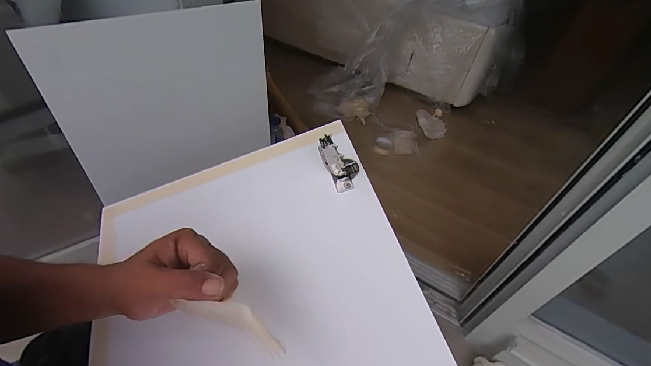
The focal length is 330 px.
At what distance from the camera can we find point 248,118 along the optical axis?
68.2cm

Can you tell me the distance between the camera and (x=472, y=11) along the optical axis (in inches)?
47.56

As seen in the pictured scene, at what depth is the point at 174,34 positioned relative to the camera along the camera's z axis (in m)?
0.518

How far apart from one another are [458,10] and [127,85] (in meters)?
1.144

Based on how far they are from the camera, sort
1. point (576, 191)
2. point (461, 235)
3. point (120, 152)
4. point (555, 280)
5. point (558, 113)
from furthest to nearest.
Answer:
point (558, 113), point (461, 235), point (120, 152), point (555, 280), point (576, 191)

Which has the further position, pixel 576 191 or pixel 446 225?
pixel 446 225

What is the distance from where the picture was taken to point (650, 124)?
469 mm

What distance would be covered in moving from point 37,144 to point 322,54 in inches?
53.22

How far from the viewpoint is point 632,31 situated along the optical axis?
1.238m

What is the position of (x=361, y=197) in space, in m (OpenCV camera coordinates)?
(0.052, 0.020, 0.479)

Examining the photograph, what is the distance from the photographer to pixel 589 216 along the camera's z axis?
55.2 centimetres

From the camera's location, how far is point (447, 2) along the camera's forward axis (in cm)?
121.8

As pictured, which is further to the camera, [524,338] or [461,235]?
[461,235]

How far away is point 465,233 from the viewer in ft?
3.626

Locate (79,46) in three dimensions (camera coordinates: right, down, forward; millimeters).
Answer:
(-391, -217, 501)

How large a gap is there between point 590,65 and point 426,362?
1529 millimetres

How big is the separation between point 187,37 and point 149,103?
0.585 ft

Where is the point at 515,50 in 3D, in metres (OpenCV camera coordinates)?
(0.725, -0.507, 1.289)

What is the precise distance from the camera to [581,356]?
28.22 inches

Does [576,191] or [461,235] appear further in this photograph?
[461,235]

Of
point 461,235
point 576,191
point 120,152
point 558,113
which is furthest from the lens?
point 558,113

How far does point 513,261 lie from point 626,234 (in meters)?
0.226

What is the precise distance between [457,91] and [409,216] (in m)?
0.662
